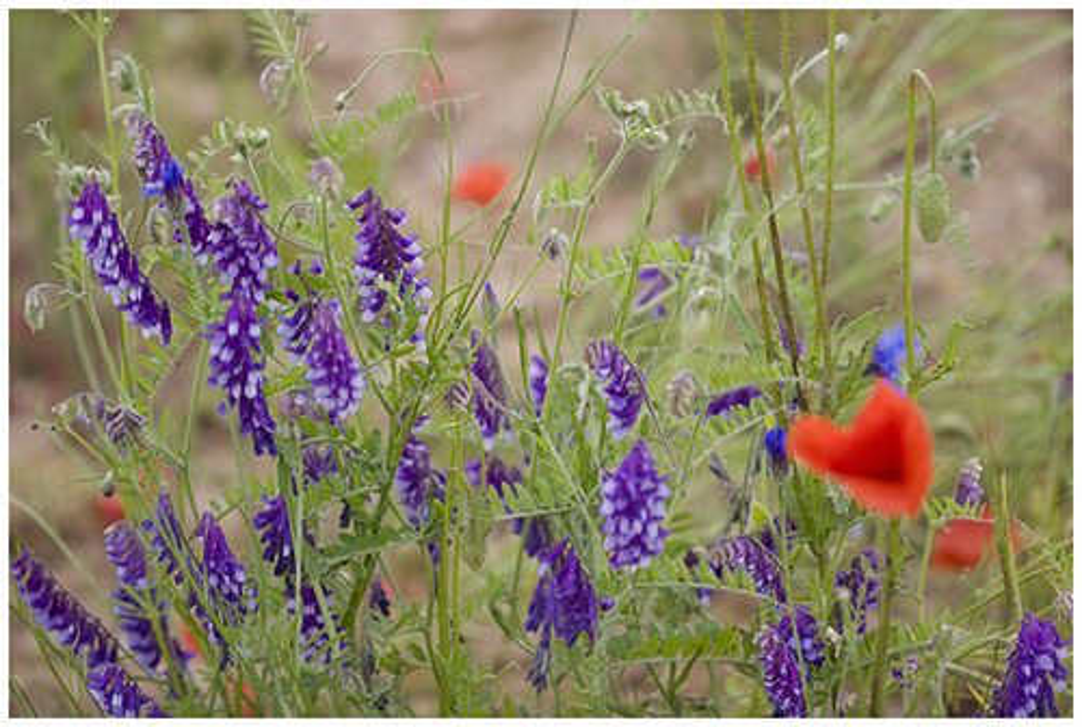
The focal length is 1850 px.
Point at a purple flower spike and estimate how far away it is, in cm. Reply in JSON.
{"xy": [243, 371], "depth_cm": 52.0}
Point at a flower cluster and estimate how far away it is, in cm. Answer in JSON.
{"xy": [117, 262], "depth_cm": 51.4}
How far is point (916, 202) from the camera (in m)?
0.529
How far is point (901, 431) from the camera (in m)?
0.472
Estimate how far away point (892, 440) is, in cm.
47.2
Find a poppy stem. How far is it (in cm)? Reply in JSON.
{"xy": [886, 624], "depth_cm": 52.5}
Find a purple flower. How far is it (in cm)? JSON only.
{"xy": [386, 260], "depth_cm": 52.6}
